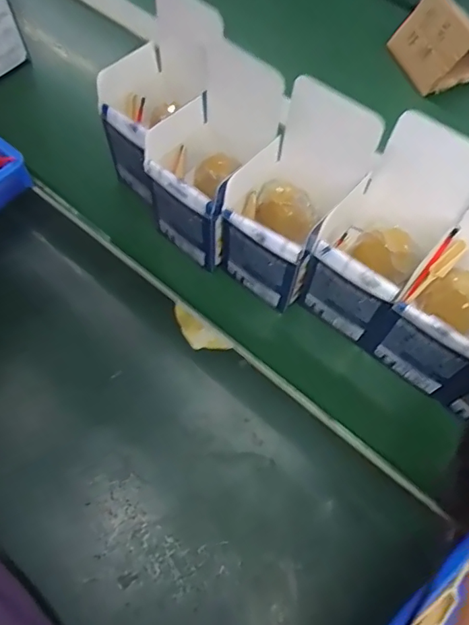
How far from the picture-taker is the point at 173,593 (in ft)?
1.238

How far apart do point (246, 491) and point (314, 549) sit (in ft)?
0.227

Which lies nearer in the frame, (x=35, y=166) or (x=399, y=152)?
(x=399, y=152)

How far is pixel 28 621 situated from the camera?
1.027 feet

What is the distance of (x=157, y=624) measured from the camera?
367 millimetres

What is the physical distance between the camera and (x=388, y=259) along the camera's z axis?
0.420m

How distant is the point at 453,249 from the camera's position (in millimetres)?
406

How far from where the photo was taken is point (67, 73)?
61.2 cm

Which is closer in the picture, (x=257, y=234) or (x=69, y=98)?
(x=257, y=234)

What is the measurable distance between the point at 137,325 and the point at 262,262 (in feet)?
0.495

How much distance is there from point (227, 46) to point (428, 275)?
0.259m

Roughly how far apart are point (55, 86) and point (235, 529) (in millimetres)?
551

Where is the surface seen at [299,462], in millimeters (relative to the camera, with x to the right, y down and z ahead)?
(56, 130, 423)

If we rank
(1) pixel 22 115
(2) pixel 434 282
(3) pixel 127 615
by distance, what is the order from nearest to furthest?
1. (3) pixel 127 615
2. (2) pixel 434 282
3. (1) pixel 22 115

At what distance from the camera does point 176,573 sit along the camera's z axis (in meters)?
0.384

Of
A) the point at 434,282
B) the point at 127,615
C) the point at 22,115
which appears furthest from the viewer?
the point at 22,115

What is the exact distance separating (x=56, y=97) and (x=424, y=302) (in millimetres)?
504

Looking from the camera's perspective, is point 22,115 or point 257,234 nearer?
point 257,234

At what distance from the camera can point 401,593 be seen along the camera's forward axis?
0.375m

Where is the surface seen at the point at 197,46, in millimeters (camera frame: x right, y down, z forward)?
(-34, -239, 438)

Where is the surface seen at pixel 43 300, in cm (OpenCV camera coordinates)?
(-20.0, -1.2, 51.2)

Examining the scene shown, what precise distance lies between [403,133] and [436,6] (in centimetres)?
35.2

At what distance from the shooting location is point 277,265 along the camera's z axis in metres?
0.425
